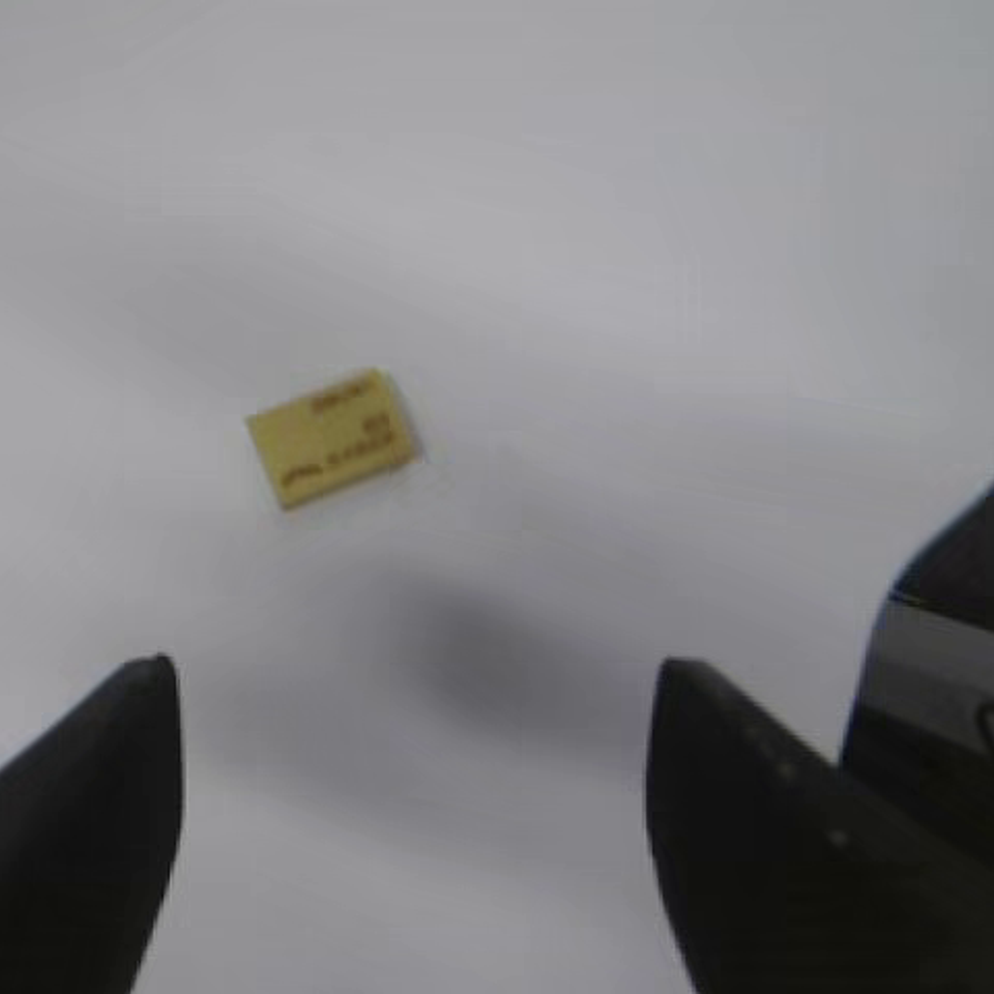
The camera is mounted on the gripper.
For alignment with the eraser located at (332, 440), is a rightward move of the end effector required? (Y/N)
N.

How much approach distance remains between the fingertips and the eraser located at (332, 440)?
11.0 cm.

